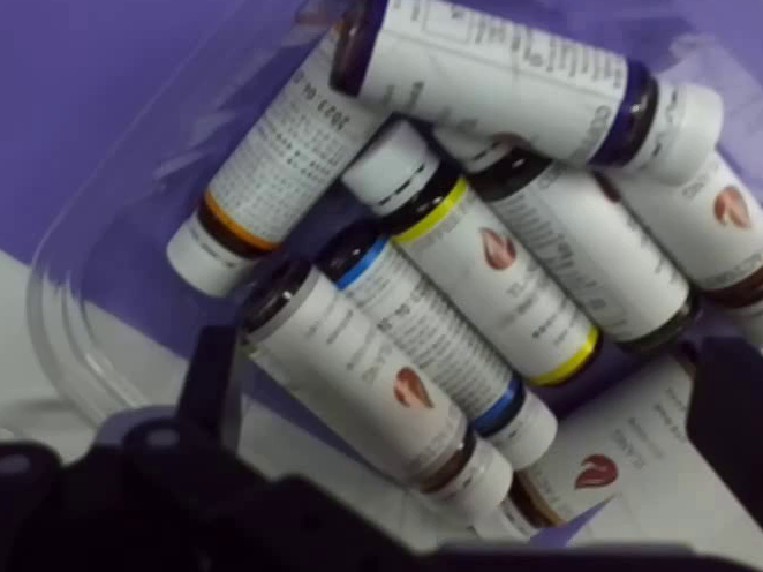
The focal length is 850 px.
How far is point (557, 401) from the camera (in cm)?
23.7
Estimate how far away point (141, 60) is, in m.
0.216
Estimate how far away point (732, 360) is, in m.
0.147
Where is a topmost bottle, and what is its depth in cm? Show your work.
Pixel: (454, 66)
Opposite edges: (341, 31), (714, 147)
Apparent size = √((714 − 341)² + (147 − 31)²) = 391 px
True size ≈ 7.9 cm
Distance from the camera = focal length × true size ÷ apparent size = 850 × 7.9 ÷ 391 = 17.2 cm
